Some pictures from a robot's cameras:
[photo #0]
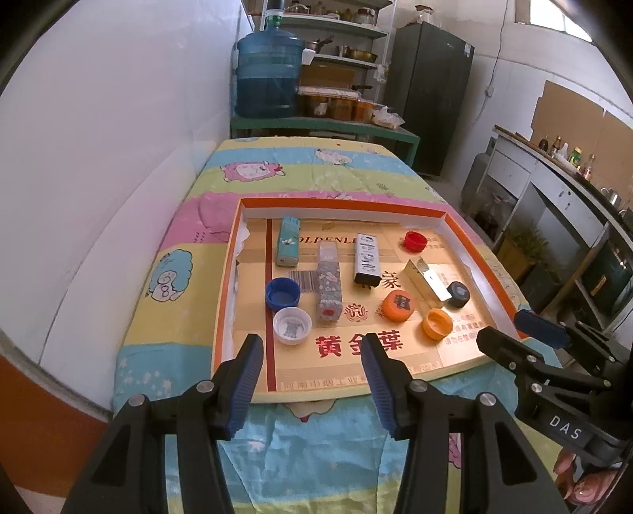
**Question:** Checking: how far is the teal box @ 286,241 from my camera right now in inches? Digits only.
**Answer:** 9.9

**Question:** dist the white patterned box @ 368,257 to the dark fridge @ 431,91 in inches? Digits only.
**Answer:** 81.8

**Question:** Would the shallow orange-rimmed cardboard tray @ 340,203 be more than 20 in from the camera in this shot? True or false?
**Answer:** False.

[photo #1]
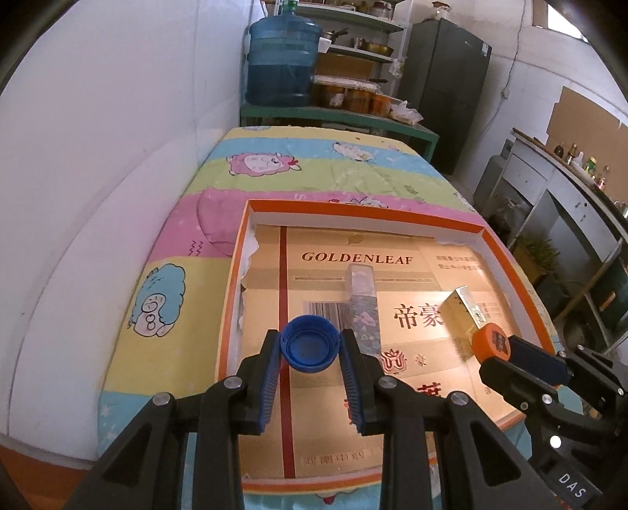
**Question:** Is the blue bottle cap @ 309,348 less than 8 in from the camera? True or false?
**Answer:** True.

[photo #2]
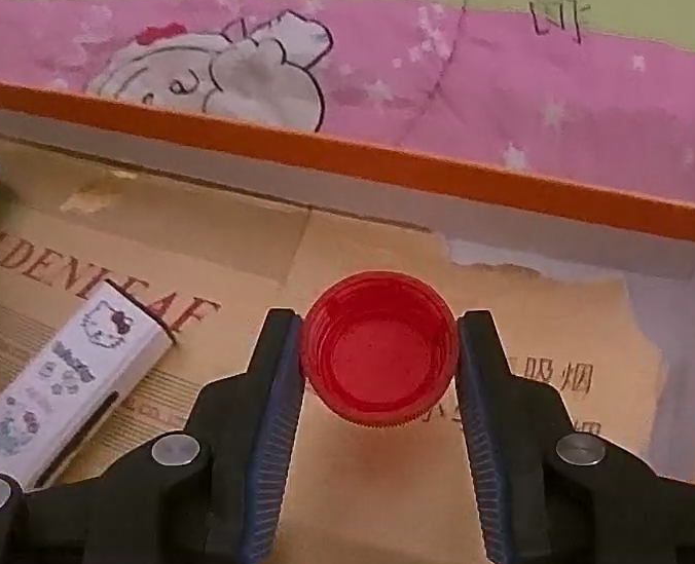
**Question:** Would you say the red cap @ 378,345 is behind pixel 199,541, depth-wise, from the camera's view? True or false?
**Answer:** True.

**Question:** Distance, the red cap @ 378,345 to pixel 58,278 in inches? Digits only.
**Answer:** 4.5

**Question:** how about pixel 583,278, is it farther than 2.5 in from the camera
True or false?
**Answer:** True.

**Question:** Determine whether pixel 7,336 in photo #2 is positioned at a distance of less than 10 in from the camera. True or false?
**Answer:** True.

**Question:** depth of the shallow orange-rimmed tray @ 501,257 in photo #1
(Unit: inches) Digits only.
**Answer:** 9.1

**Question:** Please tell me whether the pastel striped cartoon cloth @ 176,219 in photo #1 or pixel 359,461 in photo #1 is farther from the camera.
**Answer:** pastel striped cartoon cloth @ 176,219 in photo #1

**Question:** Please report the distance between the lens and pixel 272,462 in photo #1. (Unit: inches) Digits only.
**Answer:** 4.3

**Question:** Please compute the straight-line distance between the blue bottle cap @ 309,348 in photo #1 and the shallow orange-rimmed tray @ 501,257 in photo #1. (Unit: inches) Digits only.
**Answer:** 10.5

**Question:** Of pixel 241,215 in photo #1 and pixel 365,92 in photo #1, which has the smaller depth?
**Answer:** pixel 241,215 in photo #1

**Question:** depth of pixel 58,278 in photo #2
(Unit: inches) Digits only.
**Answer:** 7.2

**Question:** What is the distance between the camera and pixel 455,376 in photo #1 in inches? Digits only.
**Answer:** 6.1

